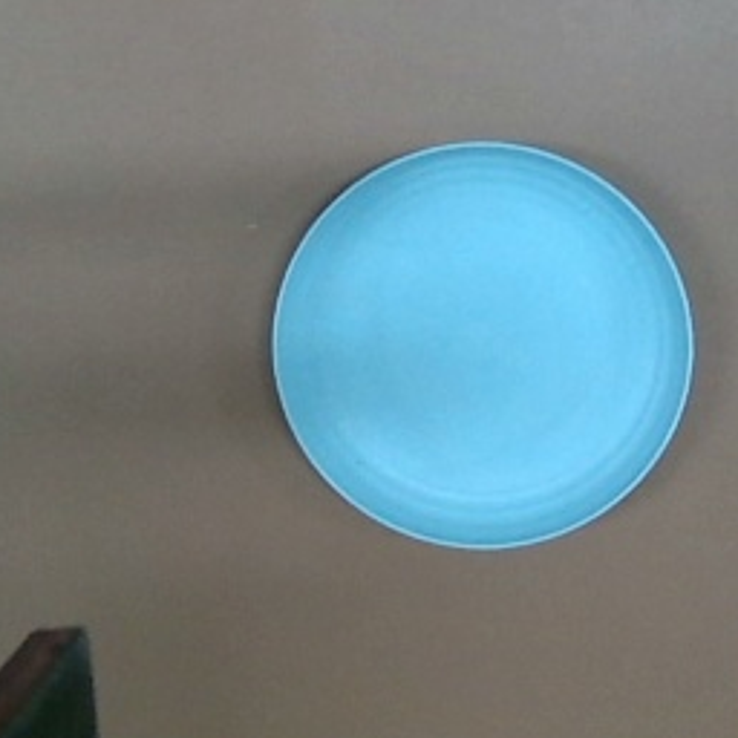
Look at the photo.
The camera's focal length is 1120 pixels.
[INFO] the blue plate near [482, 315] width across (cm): 20.2
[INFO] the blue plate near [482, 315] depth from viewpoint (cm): 54.6
